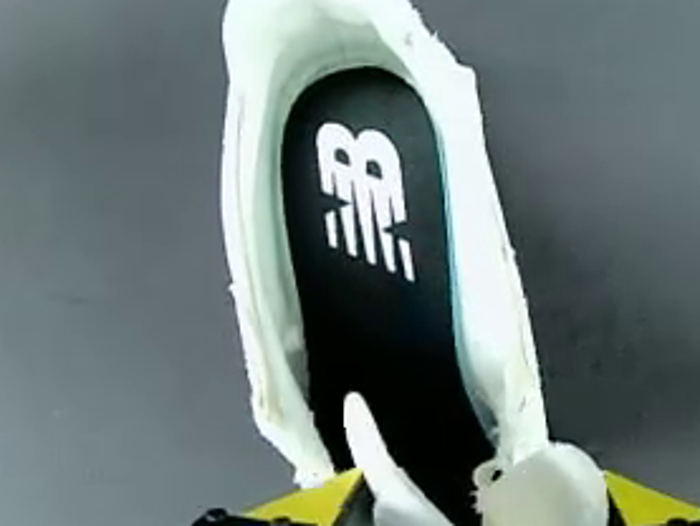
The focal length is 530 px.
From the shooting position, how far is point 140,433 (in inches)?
10.24

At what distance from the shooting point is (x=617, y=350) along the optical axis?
211 millimetres

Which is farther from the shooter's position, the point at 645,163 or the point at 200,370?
the point at 200,370

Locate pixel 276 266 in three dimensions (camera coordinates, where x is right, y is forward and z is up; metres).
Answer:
(-0.025, 0.180, -0.001)

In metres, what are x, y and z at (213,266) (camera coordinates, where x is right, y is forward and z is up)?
(-0.065, 0.245, -0.001)

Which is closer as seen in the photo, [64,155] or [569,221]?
[569,221]

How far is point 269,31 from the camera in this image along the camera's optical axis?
0.451ft

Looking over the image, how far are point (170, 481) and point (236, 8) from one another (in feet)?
0.765

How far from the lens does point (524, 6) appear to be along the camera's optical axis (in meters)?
0.211

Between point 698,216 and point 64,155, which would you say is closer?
point 698,216

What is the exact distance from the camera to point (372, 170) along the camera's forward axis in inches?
7.35

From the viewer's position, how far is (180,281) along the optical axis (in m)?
0.249

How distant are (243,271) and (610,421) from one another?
173 mm

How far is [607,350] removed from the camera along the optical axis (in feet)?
0.695

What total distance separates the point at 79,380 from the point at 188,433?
7.4 cm

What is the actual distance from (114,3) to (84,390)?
0.209 m

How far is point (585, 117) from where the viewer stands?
20.9 centimetres

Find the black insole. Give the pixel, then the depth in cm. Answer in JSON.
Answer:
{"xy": [375, 266], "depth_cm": 19.0}
